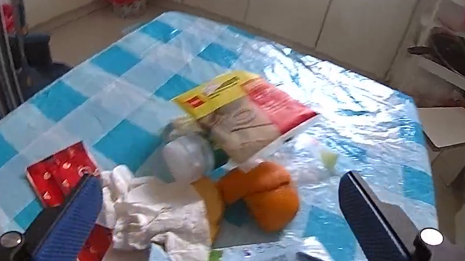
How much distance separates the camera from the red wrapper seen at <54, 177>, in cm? 24.0cm
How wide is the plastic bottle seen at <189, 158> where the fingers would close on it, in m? 0.043m
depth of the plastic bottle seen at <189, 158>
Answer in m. 0.250m
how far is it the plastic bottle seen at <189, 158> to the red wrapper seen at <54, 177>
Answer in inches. 5.1in
